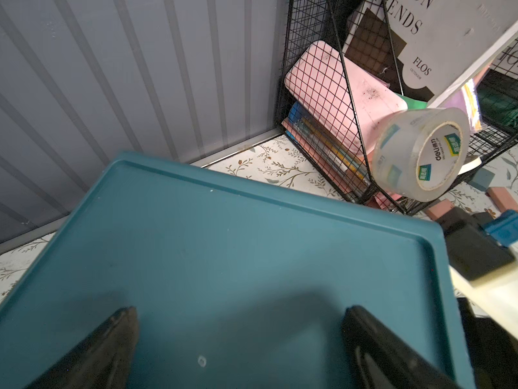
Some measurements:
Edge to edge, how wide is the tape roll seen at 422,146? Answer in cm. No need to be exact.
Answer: 11 centimetres
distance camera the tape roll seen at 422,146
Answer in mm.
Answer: 250 millimetres
